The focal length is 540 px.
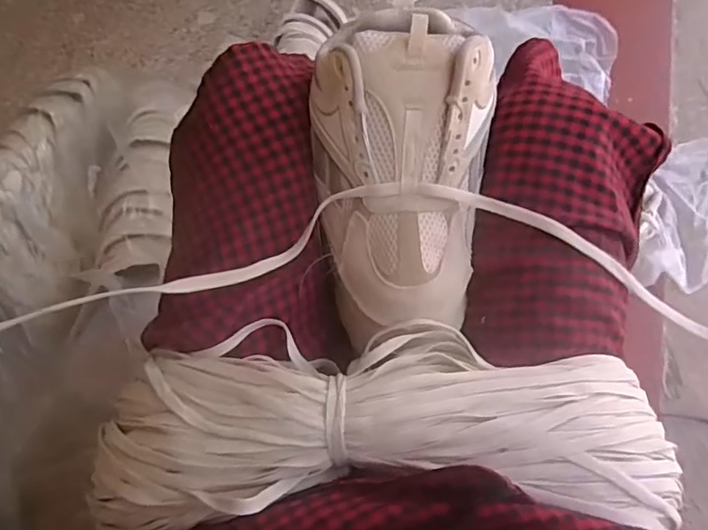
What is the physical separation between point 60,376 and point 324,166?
0.533 metres

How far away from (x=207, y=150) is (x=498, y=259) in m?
0.216

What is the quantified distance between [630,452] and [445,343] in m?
0.124

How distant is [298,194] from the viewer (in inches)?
14.74

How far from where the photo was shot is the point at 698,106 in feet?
3.108

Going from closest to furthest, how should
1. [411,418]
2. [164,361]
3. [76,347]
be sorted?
[411,418] < [164,361] < [76,347]

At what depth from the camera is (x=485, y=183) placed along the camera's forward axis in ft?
1.266

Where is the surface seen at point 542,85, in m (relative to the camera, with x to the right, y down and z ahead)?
(0.133, -0.127, 0.390)

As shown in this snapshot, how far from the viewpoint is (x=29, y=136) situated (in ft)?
2.382

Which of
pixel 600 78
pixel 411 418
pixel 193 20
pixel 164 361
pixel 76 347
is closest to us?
pixel 411 418

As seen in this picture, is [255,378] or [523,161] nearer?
[255,378]

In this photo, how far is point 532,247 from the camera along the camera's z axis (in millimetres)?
367

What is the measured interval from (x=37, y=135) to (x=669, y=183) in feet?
3.092

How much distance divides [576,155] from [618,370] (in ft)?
0.475

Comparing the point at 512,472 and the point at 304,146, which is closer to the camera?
the point at 512,472

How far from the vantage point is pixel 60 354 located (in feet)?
2.279

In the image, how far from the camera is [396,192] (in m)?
0.352

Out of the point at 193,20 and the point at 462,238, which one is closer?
the point at 462,238

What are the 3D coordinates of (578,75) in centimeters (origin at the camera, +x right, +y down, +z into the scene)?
(37.0, -31.2, 91.4)

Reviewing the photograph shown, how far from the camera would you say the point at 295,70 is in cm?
39.9

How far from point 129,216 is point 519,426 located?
555 mm

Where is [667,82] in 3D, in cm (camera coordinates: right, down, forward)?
(53.4, -31.1, 94.9)

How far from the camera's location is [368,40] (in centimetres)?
34.2
